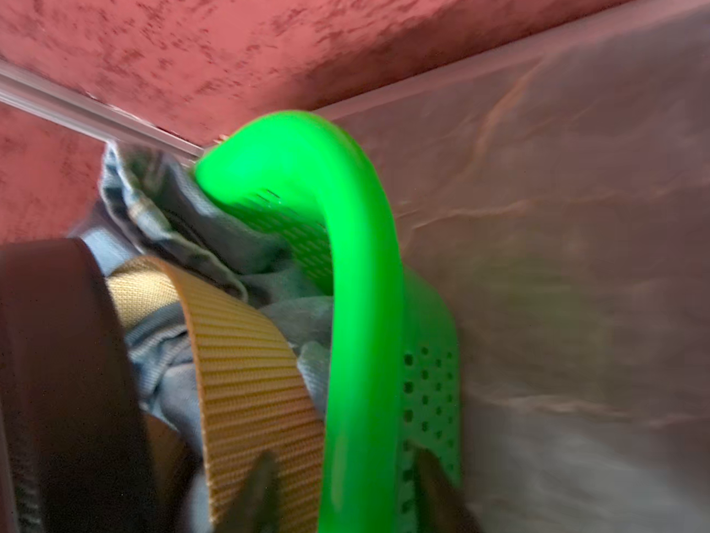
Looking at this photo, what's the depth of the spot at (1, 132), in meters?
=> 0.432
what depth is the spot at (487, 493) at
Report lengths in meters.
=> 0.145
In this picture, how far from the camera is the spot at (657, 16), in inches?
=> 5.6
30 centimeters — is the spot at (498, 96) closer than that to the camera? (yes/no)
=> yes
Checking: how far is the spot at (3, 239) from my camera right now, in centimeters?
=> 44.0
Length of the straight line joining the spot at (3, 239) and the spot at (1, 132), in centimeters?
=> 12.0
